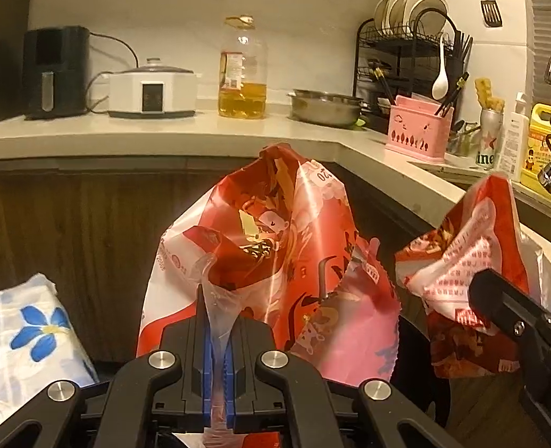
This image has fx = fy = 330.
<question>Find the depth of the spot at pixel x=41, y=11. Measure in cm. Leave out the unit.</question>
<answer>80.5</answer>
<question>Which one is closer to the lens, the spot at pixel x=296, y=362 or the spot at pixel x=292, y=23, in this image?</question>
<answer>spot at pixel x=296, y=362</answer>
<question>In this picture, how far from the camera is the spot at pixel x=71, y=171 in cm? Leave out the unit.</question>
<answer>61.5</answer>
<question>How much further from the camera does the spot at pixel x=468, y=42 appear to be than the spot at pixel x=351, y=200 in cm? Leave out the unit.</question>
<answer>14.4</answer>
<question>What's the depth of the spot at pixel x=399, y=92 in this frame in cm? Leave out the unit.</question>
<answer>104.4</answer>
